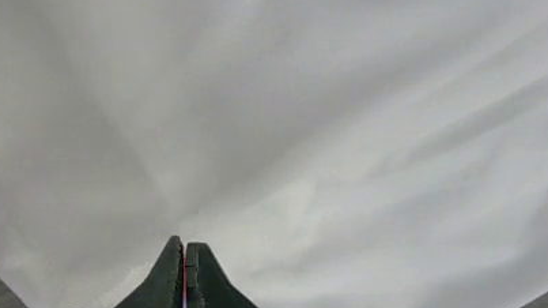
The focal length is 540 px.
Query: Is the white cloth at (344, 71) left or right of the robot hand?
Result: Should be right.
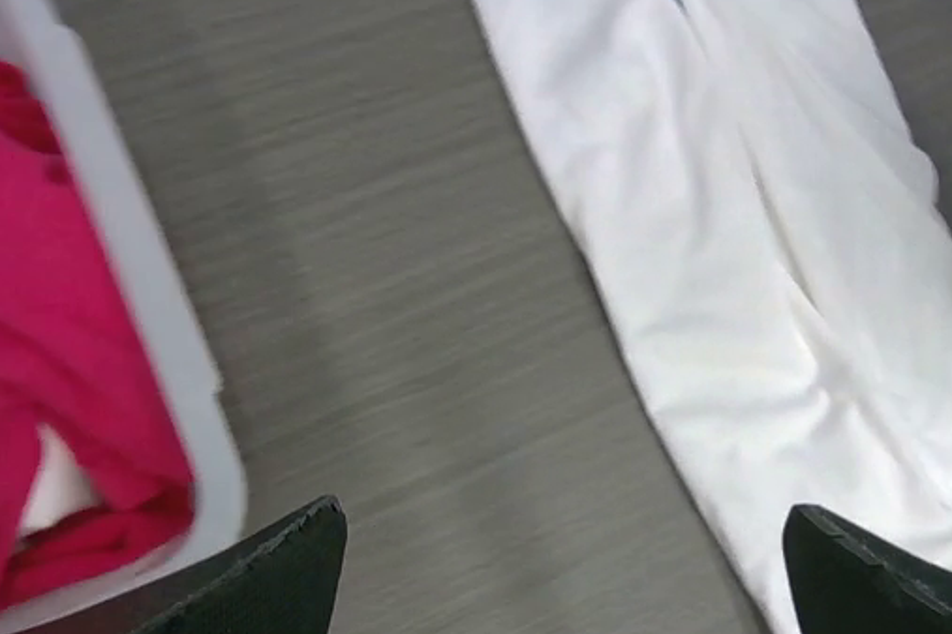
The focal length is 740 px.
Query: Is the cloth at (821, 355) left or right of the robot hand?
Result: Should be right.
